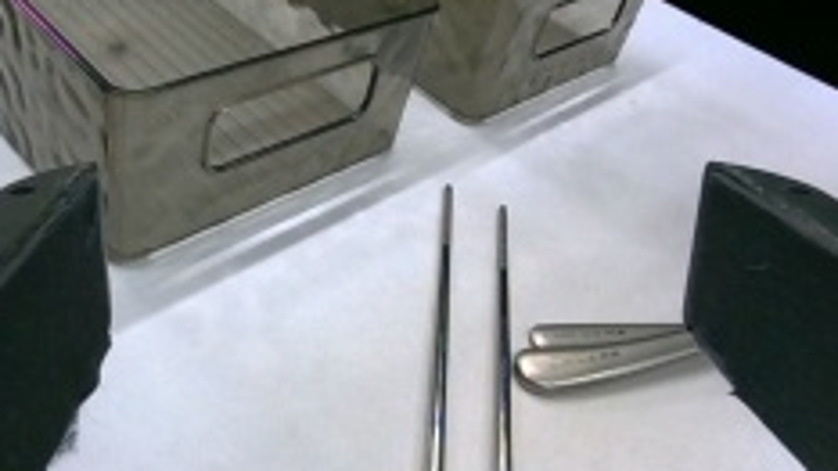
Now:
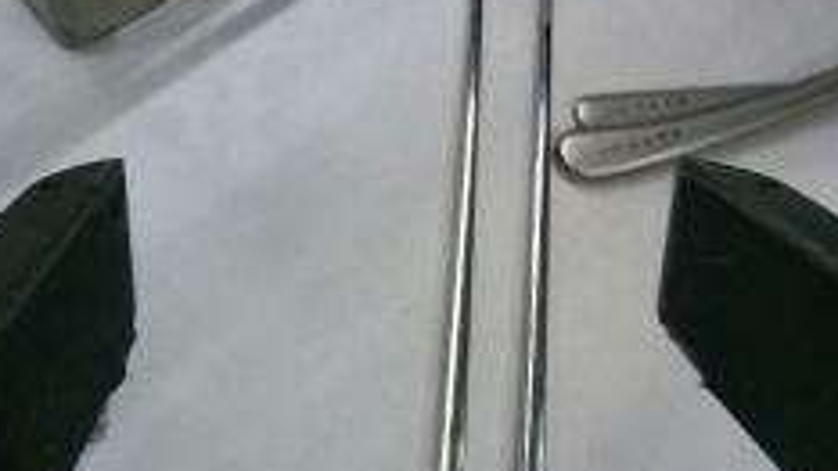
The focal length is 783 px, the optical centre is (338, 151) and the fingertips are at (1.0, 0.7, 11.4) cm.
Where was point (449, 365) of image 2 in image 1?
out of view
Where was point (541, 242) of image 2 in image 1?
[506, 439]
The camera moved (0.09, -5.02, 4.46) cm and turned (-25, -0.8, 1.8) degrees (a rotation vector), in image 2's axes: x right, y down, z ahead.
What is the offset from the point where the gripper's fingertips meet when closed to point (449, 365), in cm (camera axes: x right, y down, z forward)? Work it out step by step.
In image 1: out of view, so can't triangulate
Depth by eye ≈ 20.5 cm
Right of the camera = (x - centre x) * depth / focal length = (449 - 338) * 20.5 / 783 = 2.9 cm
Down from the camera = (y - centre y) * depth / focal length = (365 - 151) * 20.5 / 783 = 5.6 cm
From the fingertips = (right, down, depth) - fingertips = (2.9, 5.6, 20.5) - (1.0, 0.7, 11.4) = (1.9, 4.9, 9.1) cm
Is that point where the fingertips would close? no
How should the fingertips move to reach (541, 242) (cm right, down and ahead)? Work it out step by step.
In image 1: (506, 439)
Lens distortion: small
With the camera's turn undone = (506, 439) rotated by (25, 0.8, -1.8) degrees = (511, 80)
Shift in y = 80 - 242 = -162 px
Pixels from centre = 80 - 151 = -71 px
Depth = (focal length * move down - pixels from centre * move ahead) / shift = (783 * (-5.02) - (-71) * 4.46) / (-162) = (-3930.66 - (-316.66)) / (-162) = -3614 / (-162) = 22.3 cm
Right of the camera = (x - centre x) * depth / focal length = (541 - 338) * 22.3 / 783 = 5.8 cm
Down from the camera = (y - centre y) * depth / focal length = (242 - 151) * 22.3 / 783 = 2.6 cm
From the fingertips = (right, down, depth) - fingertips = (5.8, 2.6, 22.3) - (1.0, 0.7, 11.4) = (4.8, 1.9, 10.9) cm
Is that point where the fingertips would close? no
